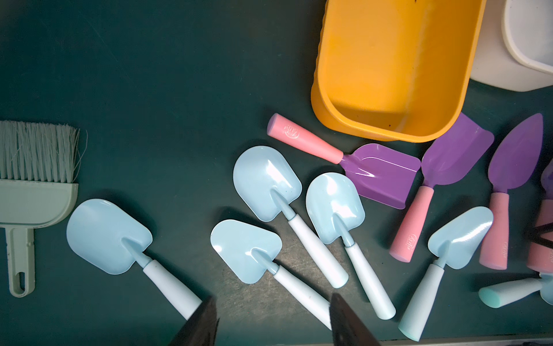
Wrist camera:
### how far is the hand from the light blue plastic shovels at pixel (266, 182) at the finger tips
15.7 centimeters away.

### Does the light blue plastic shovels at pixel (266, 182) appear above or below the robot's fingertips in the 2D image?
The light blue plastic shovels at pixel (266, 182) appears above the robot's fingertips in the 2D image.

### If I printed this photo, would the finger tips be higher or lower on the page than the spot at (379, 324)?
In the photo, the finger tips appear higher than the spot at (379, 324).

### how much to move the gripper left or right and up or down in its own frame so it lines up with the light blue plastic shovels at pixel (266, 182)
The gripper should go 0.9 centimeters left and 2.4 centimeters down.

